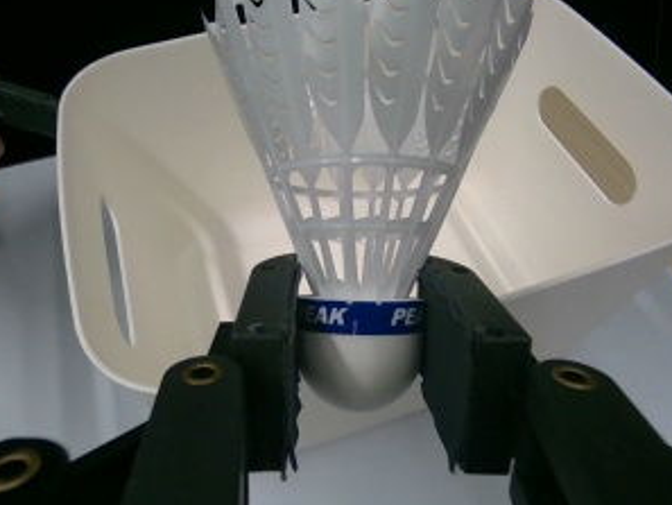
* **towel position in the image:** no towel visible
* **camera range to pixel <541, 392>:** 64 millimetres
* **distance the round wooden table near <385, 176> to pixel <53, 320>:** round wooden table not visible
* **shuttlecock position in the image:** <363, 157>
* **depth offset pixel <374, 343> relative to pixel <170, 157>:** -210 millimetres
